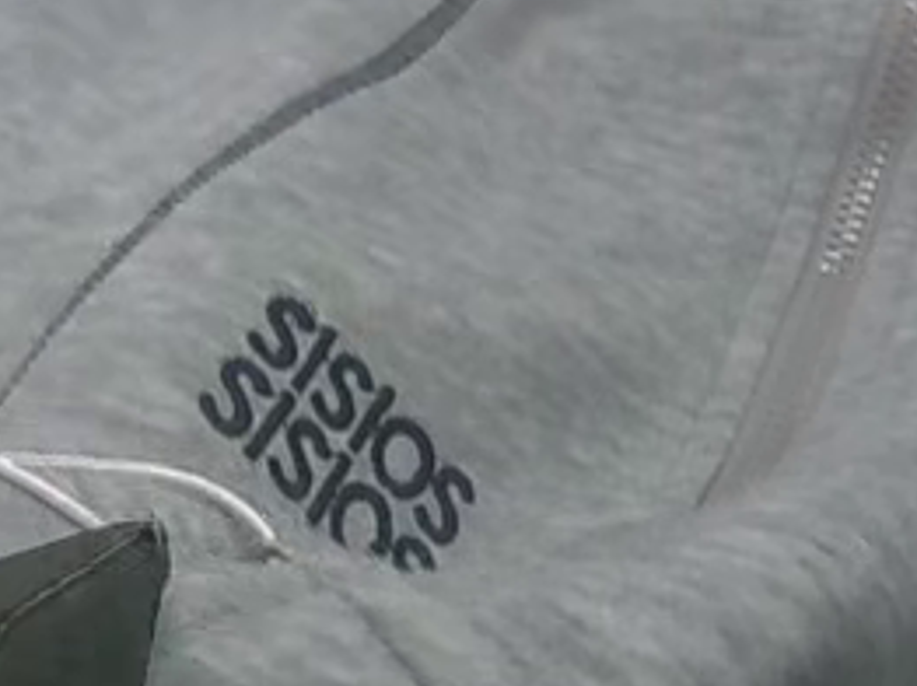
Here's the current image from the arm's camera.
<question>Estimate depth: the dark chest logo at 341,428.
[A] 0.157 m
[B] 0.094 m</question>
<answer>A</answer>
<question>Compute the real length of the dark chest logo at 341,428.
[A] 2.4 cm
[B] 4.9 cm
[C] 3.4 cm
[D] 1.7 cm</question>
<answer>C</answer>
